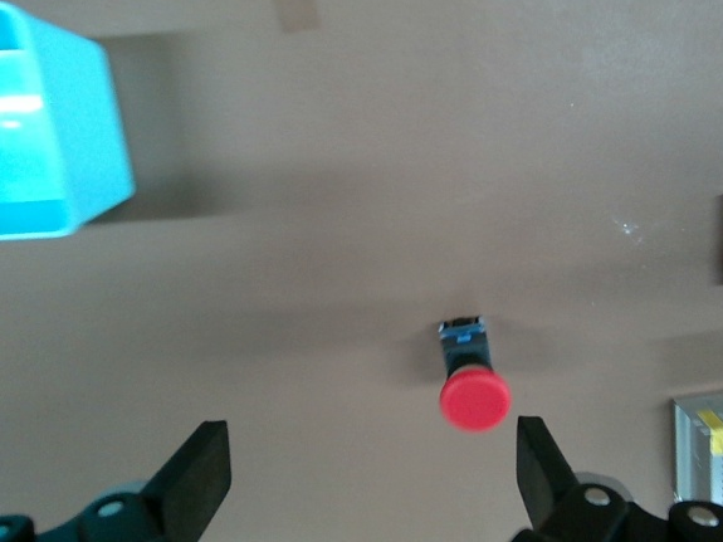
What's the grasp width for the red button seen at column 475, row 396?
About 3.8 centimetres.
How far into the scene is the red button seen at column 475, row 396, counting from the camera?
About 26.4 centimetres.
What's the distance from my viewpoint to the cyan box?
About 24.0 centimetres.
